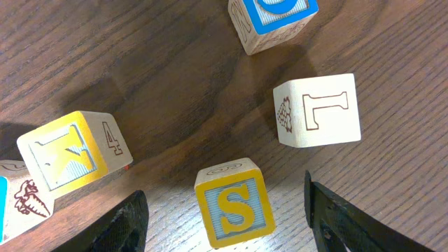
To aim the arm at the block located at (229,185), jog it 0.1 inches to the right and 0.3 inches up.
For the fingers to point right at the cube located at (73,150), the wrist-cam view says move up.
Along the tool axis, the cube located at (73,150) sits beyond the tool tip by 0.4 inches.
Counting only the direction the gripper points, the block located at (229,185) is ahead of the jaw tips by 0.3 inches.
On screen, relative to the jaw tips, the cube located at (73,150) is higher.
